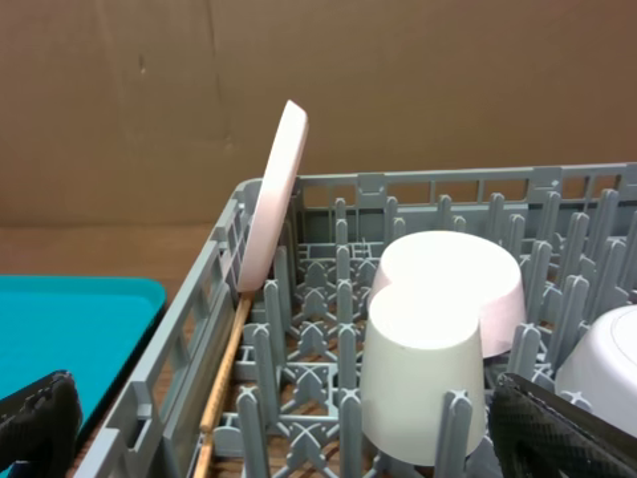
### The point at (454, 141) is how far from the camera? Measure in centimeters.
~58.5 centimeters.

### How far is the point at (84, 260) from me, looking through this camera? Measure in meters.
~0.557 meters.

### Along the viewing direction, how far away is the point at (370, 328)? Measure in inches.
~9.5 inches.

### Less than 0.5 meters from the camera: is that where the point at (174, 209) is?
No.

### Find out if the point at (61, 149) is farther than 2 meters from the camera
No.

